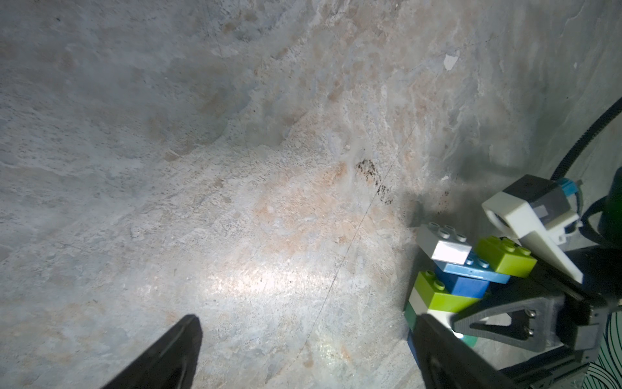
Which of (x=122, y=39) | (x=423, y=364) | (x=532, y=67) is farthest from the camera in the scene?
(x=532, y=67)

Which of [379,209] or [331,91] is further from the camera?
[379,209]

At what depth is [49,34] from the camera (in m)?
0.12

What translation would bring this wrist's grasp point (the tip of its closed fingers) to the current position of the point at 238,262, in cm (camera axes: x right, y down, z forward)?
(-5.7, -0.1, 8.5)

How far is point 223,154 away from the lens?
163 mm

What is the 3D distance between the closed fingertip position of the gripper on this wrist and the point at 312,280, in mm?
116

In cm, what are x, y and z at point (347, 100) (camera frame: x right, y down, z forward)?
(3.5, -8.1, 19.1)

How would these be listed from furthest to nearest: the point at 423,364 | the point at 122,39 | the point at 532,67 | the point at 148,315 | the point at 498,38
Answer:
the point at 532,67 → the point at 498,38 → the point at 148,315 → the point at 122,39 → the point at 423,364

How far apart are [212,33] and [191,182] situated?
0.10 meters

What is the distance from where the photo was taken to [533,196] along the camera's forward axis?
0.18 meters

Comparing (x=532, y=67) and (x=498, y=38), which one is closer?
(x=498, y=38)

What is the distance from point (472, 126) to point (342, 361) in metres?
0.29

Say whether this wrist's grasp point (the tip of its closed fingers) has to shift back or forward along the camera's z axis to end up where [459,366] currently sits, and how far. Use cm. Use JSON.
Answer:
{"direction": "back", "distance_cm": 2.7}

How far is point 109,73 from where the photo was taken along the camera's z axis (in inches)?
5.22

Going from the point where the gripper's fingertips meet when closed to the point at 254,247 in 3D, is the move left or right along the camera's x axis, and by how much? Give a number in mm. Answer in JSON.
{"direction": "left", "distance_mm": 45}

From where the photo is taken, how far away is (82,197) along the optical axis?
0.14m

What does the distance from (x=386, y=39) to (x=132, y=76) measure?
20.0 cm

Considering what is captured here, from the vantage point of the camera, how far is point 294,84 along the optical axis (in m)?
0.17

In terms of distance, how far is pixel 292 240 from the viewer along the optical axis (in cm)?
19.4

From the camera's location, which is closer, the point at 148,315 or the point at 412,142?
the point at 148,315

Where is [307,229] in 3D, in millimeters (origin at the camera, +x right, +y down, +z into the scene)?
(0, 27, 198)

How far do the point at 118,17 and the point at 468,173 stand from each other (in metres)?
0.34

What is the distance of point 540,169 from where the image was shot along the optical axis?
0.32 metres

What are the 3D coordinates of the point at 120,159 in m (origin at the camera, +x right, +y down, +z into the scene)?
(-0.122, -0.024, 0.142)

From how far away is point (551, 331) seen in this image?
0.625ft

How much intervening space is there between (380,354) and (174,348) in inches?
10.14

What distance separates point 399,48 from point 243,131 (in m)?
0.16
